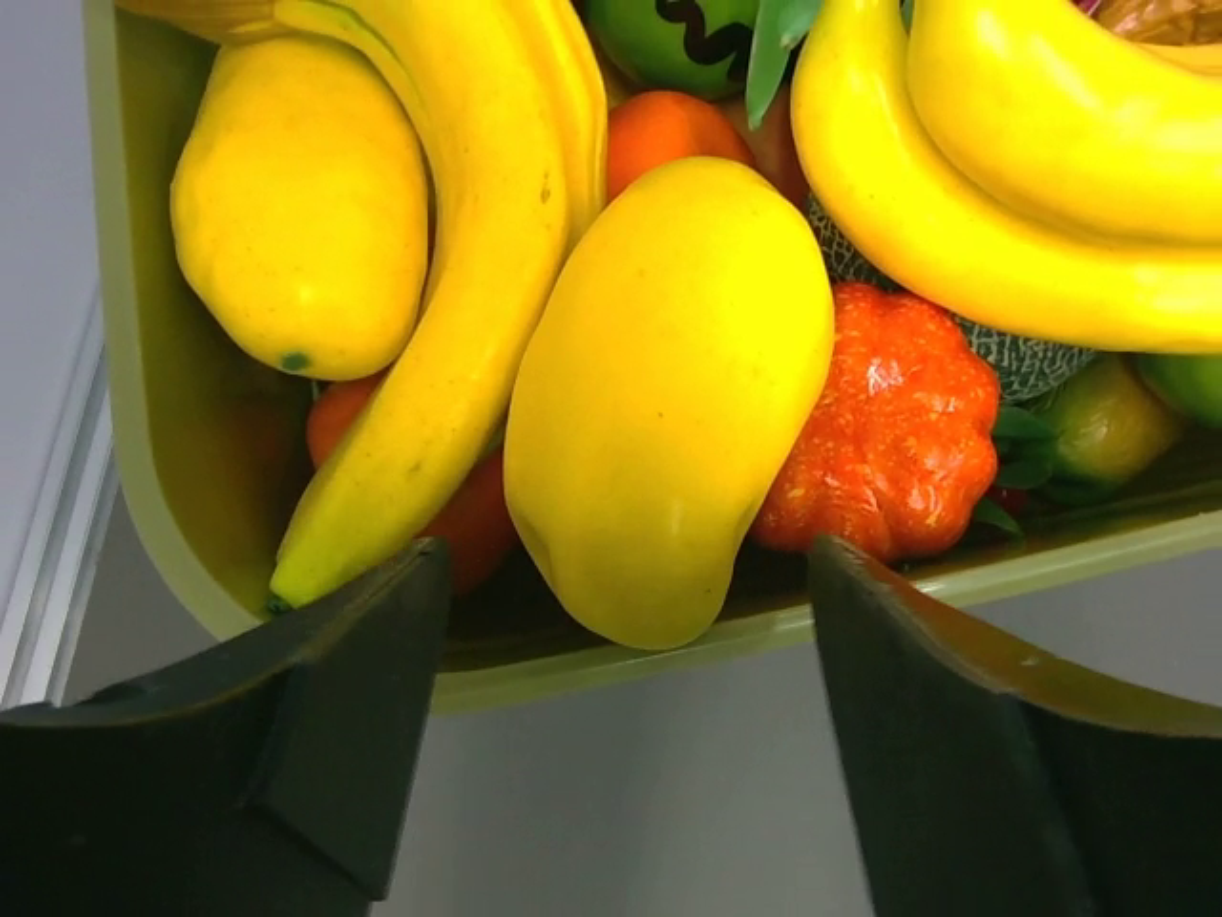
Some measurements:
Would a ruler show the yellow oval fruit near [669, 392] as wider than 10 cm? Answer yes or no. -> No.
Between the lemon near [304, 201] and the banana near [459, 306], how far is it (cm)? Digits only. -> 5.2
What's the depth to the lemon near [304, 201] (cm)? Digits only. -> 18.2
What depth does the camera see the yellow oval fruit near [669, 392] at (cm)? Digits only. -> 14.6
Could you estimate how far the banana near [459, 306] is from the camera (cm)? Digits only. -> 16.9
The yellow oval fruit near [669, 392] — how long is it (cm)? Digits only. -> 10.6
